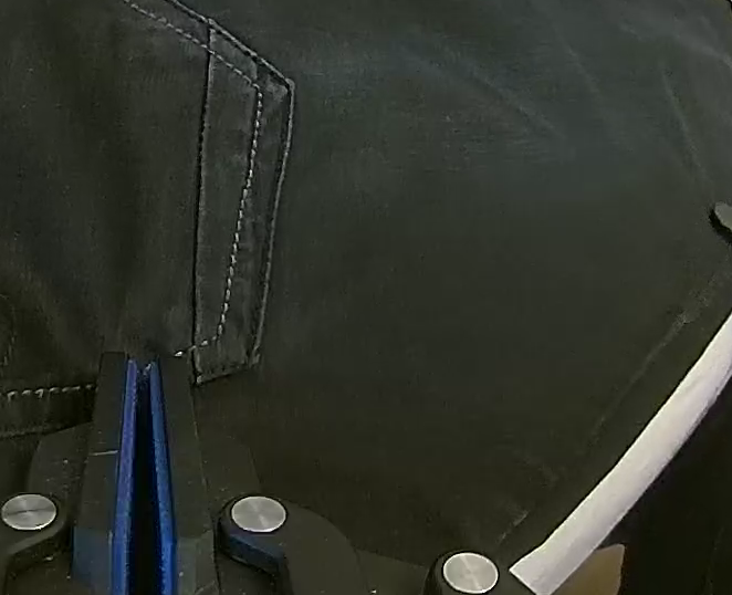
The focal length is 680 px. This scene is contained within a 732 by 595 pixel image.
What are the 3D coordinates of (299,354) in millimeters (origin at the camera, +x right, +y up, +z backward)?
(-14, -12, -151)

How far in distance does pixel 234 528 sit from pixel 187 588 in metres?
0.011

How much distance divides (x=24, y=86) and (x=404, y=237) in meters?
0.099

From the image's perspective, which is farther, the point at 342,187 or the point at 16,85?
the point at 342,187

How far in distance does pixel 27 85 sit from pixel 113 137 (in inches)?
0.86

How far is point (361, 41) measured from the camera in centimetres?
19.3

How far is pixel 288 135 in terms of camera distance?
16.6 cm

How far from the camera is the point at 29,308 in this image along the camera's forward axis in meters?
0.117

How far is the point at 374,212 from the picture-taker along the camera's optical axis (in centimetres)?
17.4

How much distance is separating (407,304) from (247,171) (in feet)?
0.168

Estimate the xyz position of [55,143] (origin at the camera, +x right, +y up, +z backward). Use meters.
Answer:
(-0.062, 0.031, -0.127)

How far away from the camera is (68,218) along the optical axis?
0.126 meters

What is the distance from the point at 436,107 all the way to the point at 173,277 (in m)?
0.102

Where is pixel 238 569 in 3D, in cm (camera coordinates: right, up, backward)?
(-1.3, -3.3, -7.7)

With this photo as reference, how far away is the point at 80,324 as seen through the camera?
123 millimetres

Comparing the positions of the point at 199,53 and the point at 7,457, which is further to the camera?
the point at 199,53

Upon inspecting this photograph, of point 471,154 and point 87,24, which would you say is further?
point 471,154

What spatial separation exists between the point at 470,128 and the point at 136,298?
0.393 ft

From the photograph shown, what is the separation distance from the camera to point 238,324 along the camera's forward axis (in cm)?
14.5

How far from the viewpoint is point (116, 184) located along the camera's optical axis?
0.441ft

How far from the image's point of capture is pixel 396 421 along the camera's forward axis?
0.159 meters
